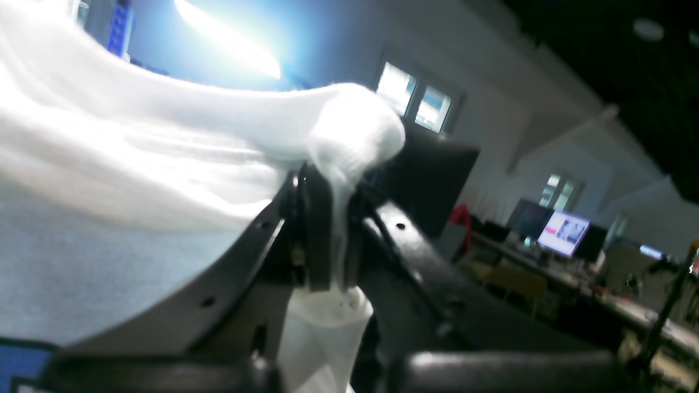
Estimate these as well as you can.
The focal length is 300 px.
Q: How far away from the viewer does the surface at x=315, y=279 sit? Measure in mm. A rough figure will do.
A: approximately 97 mm
Q: How far back from the lens is the surface at x=77, y=377? Measure in mm. A rough figure will do.
A: approximately 34 mm
Q: Judging from the image, how far is the surface at x=274, y=222 from the surface at x=319, y=273? Measure in mm. A rough figure will do.
A: approximately 25 mm
Q: Between the surface at x=166, y=374 and the surface at x=253, y=273, how much farther out is the latter? Measure in mm. A rough figure will do.
A: approximately 30 mm
Q: Who is nearer to the camera, the surface at x=274, y=222 or the surface at x=533, y=330?
A: the surface at x=533, y=330
